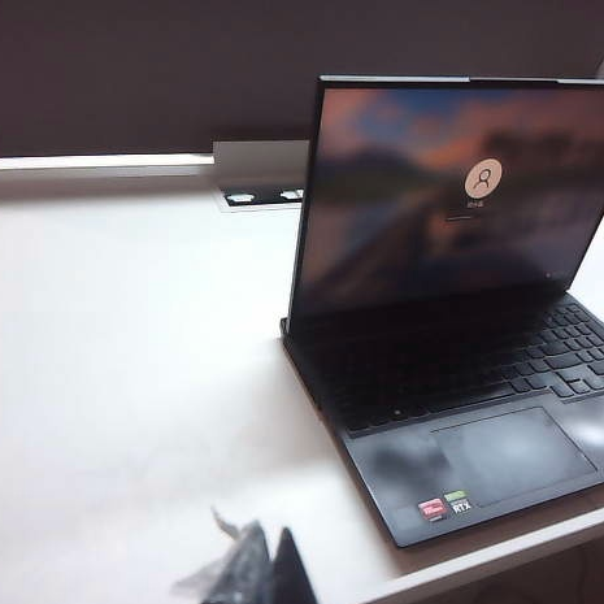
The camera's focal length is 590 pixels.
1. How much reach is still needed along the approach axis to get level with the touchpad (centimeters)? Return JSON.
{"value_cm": 31.0}
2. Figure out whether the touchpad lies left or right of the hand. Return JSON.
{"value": "right"}
